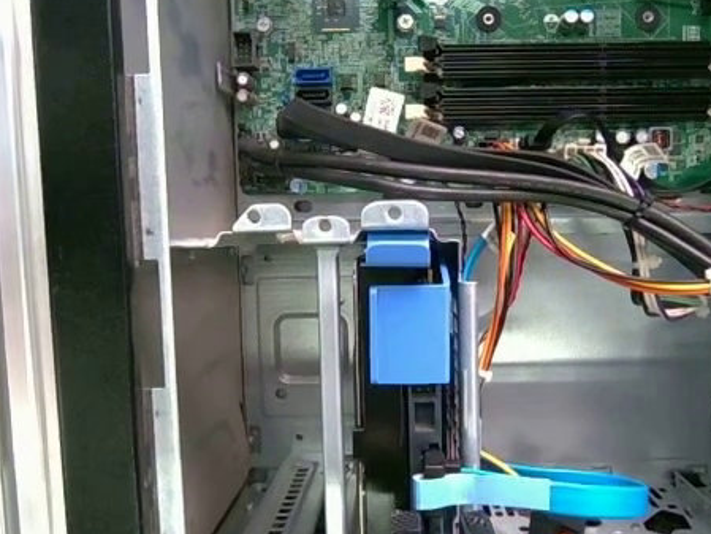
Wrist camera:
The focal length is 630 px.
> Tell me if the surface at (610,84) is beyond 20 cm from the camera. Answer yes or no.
yes
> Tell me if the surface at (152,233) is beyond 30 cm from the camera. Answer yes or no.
no
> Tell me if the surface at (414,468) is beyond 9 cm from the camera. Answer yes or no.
yes
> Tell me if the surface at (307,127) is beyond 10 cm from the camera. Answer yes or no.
yes
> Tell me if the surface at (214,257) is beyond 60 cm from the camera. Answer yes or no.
no
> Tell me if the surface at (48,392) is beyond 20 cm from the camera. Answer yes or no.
yes
